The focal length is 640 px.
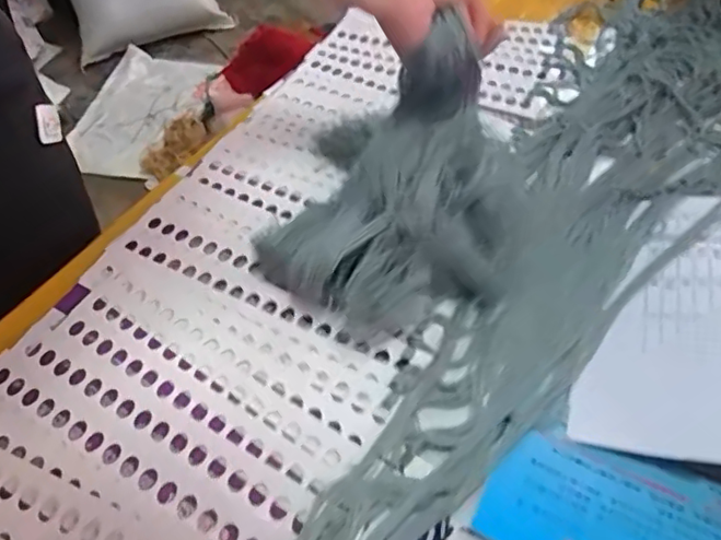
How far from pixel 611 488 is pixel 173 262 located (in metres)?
0.299

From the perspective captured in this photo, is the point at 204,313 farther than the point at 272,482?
Yes

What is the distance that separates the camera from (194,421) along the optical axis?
14.29 inches

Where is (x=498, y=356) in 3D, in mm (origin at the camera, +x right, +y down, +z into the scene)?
(82, 52, 414)

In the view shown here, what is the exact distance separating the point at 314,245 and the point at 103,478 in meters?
0.181

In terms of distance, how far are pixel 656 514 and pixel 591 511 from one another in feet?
0.104

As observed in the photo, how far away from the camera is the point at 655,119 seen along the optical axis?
1.943ft

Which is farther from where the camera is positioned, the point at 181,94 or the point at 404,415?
the point at 181,94

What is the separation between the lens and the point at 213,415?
14.53 inches

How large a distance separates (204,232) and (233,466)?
0.191 metres

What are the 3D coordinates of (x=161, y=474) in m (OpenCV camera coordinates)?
(-0.108, 0.110, 0.343)

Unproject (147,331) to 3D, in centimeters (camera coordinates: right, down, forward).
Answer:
(-13.9, 4.0, 40.8)

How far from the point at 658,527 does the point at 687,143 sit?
0.350 metres

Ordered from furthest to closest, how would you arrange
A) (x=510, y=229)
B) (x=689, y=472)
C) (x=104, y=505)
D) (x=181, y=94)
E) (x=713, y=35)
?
(x=181, y=94) > (x=713, y=35) > (x=510, y=229) > (x=689, y=472) > (x=104, y=505)

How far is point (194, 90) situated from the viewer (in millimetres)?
1723

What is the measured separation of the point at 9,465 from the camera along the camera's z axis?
33.5cm

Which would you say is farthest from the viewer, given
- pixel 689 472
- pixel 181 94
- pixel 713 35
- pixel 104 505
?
pixel 181 94

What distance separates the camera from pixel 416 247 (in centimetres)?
41.8

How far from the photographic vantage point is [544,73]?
0.659 metres

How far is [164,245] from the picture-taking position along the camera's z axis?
1.510ft

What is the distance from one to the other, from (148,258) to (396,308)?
17.9cm

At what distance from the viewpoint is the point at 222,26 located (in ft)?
6.507

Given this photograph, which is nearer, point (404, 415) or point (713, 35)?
point (404, 415)
